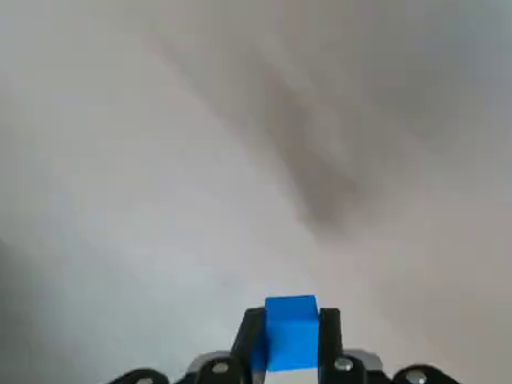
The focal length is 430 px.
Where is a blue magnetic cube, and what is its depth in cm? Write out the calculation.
Position in the image: (291, 316)
Edges: (291, 297), (294, 369)
Apparent span = √((294 - 291)² + (369 - 297)²) = 72 px
Actual span ≈ 2.3 cm
Distance = focal length · actual span / apparent span = 430 · 2.3 / 72 = 13.7 cm
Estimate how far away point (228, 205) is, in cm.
20.9
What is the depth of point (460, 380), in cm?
23.1
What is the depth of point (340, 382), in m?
0.10
